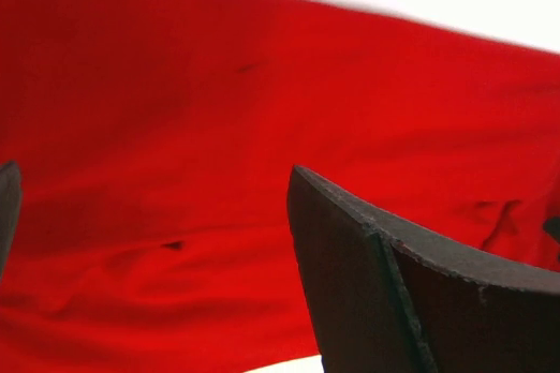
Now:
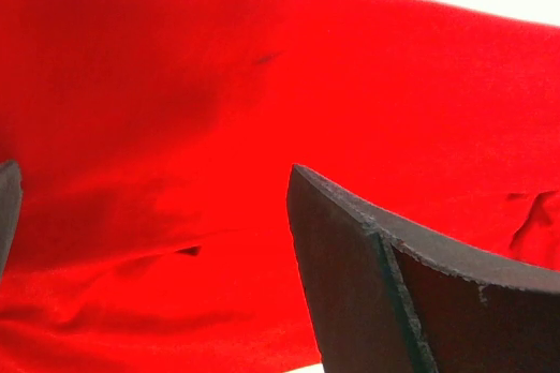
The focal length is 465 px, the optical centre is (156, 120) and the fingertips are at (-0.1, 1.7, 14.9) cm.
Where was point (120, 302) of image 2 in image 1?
[105, 294]
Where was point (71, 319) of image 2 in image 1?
[62, 308]
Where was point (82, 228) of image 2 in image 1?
[68, 223]
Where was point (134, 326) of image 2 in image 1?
[118, 317]
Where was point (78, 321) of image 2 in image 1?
[69, 309]
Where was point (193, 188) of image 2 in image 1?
[174, 184]
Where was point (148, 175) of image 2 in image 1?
[137, 173]
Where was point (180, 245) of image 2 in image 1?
[167, 240]
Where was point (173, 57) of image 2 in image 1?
[158, 62]
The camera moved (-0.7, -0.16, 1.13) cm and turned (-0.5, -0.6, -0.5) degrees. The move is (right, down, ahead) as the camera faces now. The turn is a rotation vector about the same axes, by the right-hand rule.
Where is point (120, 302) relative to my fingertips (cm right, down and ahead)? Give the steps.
Match in image 1: (105, 294)
Lens distortion: small
Without the rotation = (105, 294) rotated by (0.5, 0.6, 0.5) degrees = (109, 289)
Disparity in y = 289 - 302 = -13 px
Pixels from centre = 289 - 120 = 169 px
Depth = (focal length * move down - pixels from centre * move ahead) / disparity = (465 * (-0.16) - 169 * 1.13) / (-13) = (-74.4 - 190.97) / (-13) = -265.37 / (-13) = 20.4 cm
Right of the camera = (x - centre x) * depth / focal length = (120 - 156) * 20.4 / 465 = -1.6 cm
Down from the camera = (y - centre y) * depth / focal length = (302 - 120) * 20.4 / 465 = 8.0 cm
From the fingertips = (right, down, depth) - fingertips = (-1.6, 8.0, 20.4) - (-0.1, 1.7, 14.9) = (-1.5, 6.3, 5.5) cm
Is that point where the fingertips would close? no
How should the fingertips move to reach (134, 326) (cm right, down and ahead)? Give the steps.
Match in image 1: (118, 317)
Lens distortion: small
Without the rotation = (118, 317) rotated by (0.5, 0.6, 0.5) degrees = (121, 312)
Disparity in y = 312 - 326 = -14 px
Pixels from centre = 312 - 120 = 192 px
Depth = (focal length * move down - pixels from centre * move ahead) / disparity = (465 * (-0.16) - 192 * 1.13) / (-14) = (-74.4 - 216.96) / (-14) = -291.36 / (-14) = 20.8 cm
Right of the camera = (x - centre x) * depth / focal length = (134 - 156) * 20.8 / 465 = -1.0 cm
Down from the camera = (y - centre y) * depth / focal length = (326 - 120) * 20.8 / 465 = 9.2 cm
From the fingertips = (right, down, depth) - fingertips = (-1.0, 9.2, 20.8) - (-0.1, 1.7, 14.9) = (-0.9, 7.5, 5.9) cm
Is that point where the fingertips would close? no
